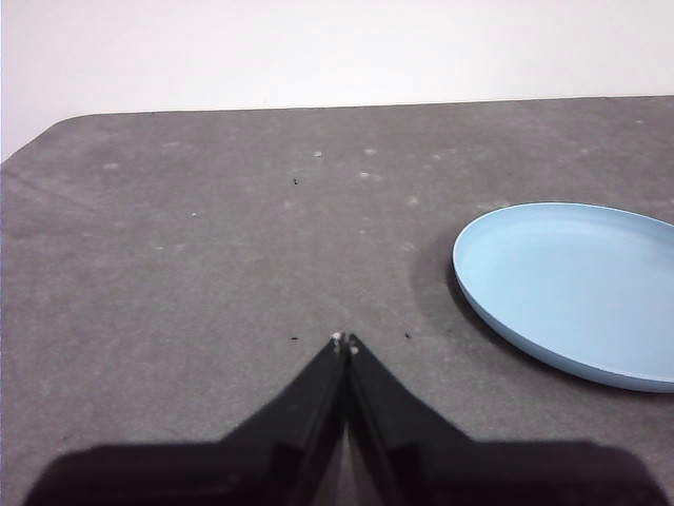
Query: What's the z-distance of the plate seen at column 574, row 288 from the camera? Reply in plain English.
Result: It's about 34.1 centimeters away.
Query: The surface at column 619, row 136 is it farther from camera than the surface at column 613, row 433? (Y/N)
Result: Y.
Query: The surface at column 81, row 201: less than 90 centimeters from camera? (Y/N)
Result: Y.
